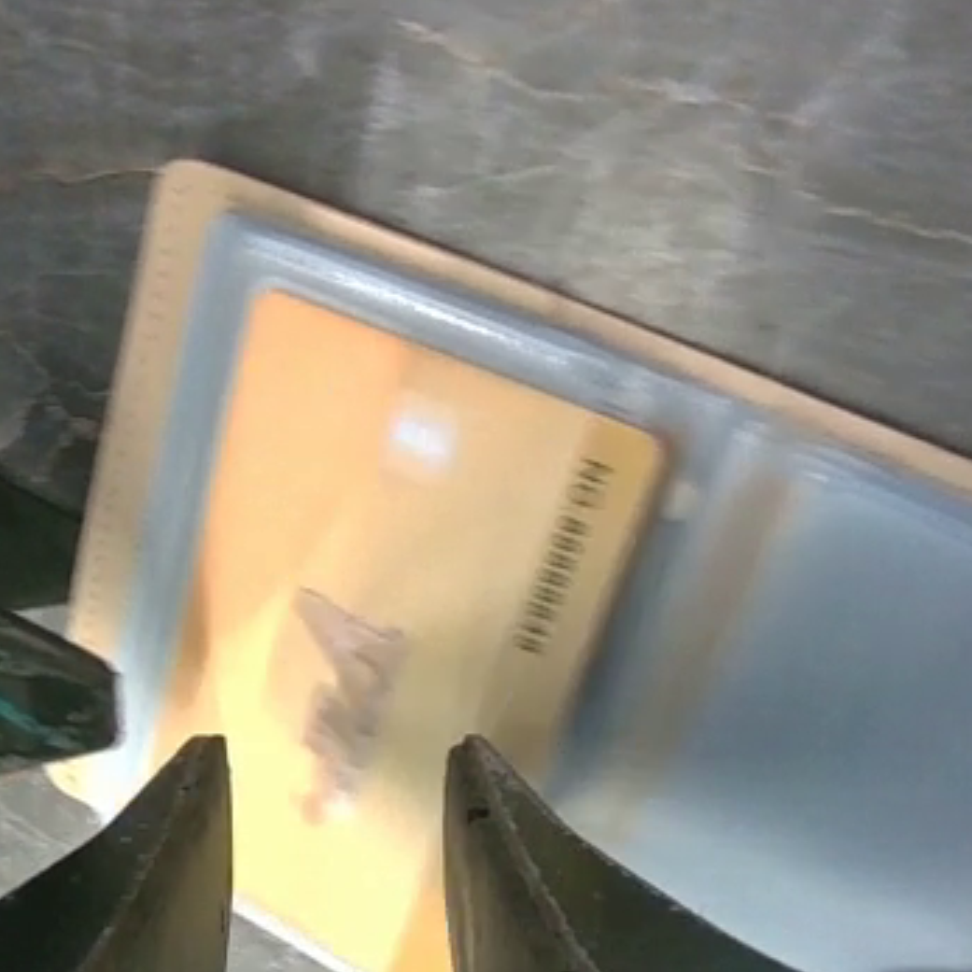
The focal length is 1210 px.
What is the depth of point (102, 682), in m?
0.159
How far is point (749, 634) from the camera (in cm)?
14.3
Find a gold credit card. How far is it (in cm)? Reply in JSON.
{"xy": [427, 494], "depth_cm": 15.0}
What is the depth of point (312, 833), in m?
0.171
